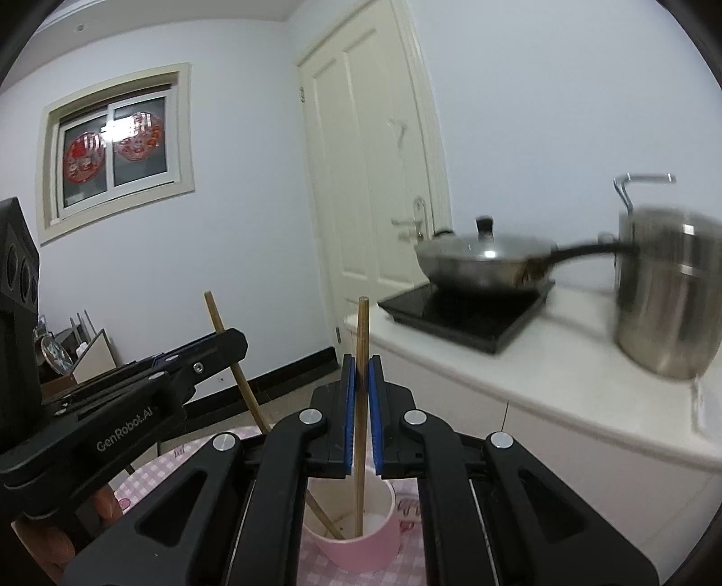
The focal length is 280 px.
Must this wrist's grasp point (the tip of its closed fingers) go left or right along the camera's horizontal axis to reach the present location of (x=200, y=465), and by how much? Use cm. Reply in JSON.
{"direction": "left", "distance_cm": 4.3}

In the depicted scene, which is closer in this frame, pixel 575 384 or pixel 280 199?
pixel 575 384

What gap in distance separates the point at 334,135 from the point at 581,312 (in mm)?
1066

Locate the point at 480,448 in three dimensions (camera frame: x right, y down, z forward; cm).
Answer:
(3.6, 4.5, 6.8)

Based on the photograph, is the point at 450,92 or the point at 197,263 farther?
the point at 197,263

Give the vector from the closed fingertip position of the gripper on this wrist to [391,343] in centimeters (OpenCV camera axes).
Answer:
(4.8, 3.9, 29.6)

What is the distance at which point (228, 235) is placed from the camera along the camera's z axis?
3.786 ft

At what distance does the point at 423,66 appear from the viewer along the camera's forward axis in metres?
0.586

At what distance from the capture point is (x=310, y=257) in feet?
4.570

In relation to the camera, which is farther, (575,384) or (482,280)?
(482,280)

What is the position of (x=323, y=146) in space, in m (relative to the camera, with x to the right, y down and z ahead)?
(-0.161, -0.656, 1.108)

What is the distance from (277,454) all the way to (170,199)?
1301mm

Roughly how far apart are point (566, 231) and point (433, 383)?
17.44 inches

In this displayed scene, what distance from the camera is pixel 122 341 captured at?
931 mm

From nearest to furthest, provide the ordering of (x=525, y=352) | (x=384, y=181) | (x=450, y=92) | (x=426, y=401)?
(x=525, y=352) < (x=426, y=401) < (x=450, y=92) < (x=384, y=181)

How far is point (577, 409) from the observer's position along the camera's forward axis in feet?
0.666

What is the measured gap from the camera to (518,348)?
13.38 inches

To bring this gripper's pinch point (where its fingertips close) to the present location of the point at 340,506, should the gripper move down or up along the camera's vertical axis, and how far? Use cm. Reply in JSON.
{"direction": "down", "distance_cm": 15.6}

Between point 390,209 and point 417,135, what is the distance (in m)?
0.275

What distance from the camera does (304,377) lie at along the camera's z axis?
1494 millimetres

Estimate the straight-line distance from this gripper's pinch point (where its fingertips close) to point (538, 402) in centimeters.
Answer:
22.7

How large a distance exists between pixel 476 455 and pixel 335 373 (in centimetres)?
150.4

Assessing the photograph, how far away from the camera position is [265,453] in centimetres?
6.1

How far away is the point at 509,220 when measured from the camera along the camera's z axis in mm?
584

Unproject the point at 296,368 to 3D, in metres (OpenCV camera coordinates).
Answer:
(-0.352, 0.410, 1.480)

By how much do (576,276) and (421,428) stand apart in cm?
62.6

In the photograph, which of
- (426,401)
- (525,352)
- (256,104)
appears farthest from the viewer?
(256,104)
